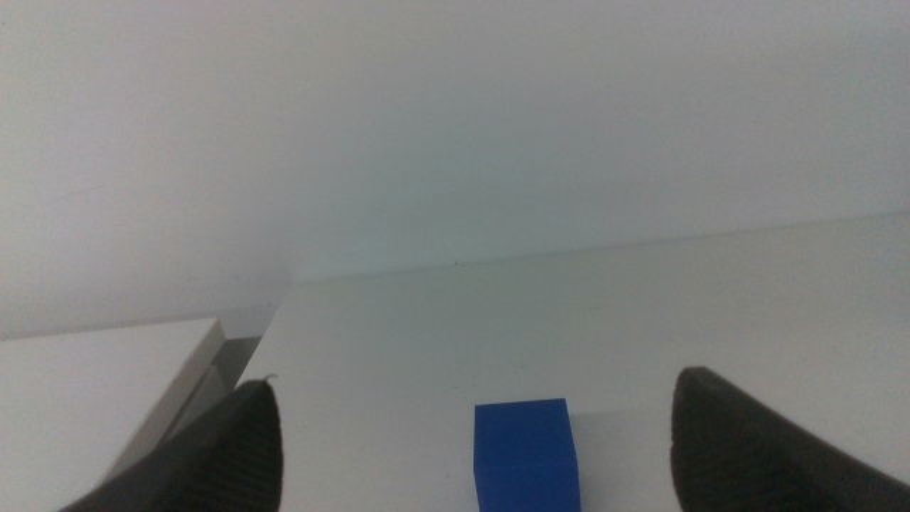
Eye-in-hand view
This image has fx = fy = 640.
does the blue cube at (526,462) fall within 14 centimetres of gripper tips No.
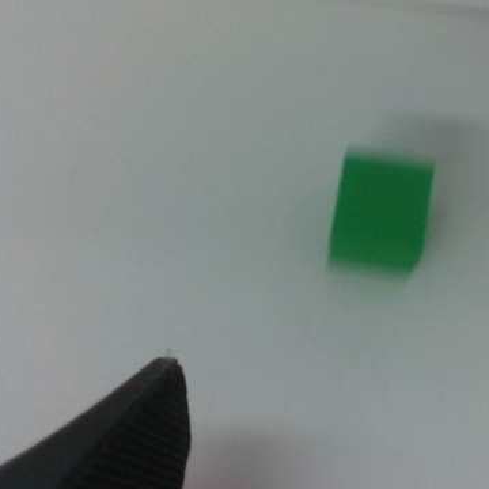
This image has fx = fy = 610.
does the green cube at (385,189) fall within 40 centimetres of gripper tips Yes.
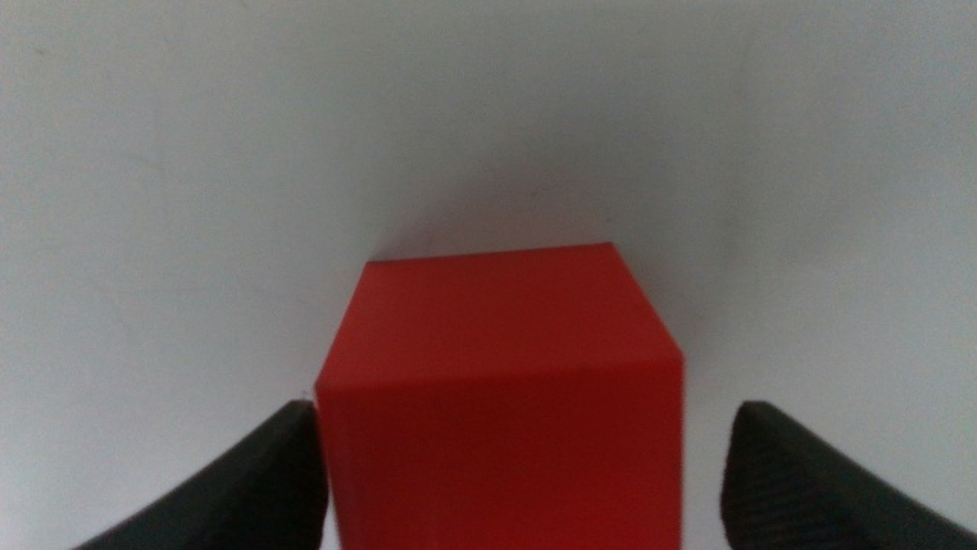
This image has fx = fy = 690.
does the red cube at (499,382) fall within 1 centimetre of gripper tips No.
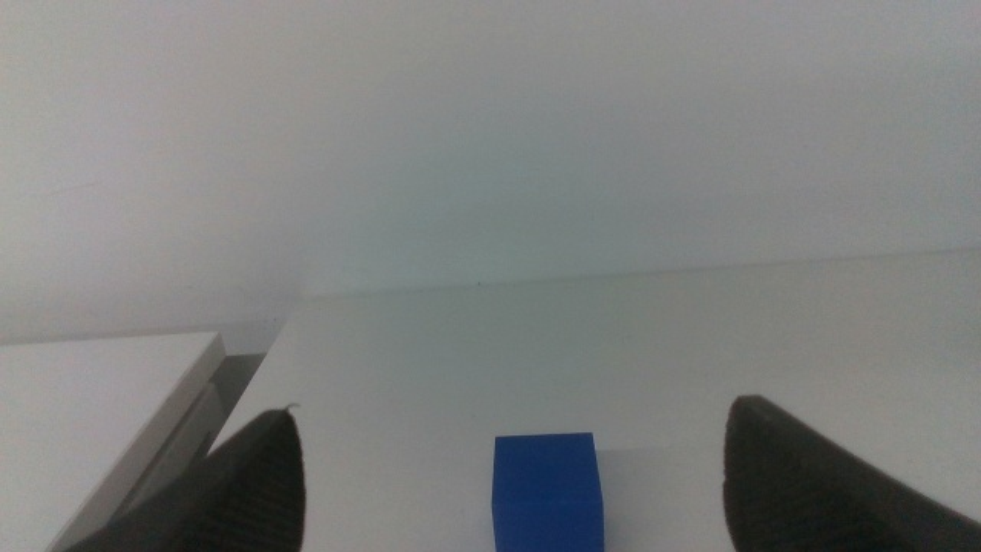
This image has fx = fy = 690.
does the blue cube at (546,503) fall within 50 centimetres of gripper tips Yes.
